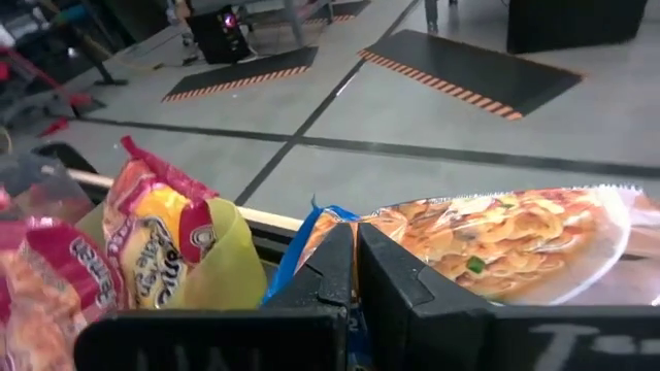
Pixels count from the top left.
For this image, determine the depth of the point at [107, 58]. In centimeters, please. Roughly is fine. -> Estimated at 402cm.
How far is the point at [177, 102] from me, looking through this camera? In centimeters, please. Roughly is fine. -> About 290cm.
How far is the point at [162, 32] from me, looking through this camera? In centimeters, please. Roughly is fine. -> About 457cm.
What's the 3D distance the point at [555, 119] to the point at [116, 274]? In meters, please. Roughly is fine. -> I'd say 1.77m.
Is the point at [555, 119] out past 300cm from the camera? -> No
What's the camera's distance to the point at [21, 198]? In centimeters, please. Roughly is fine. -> It's about 26cm away.
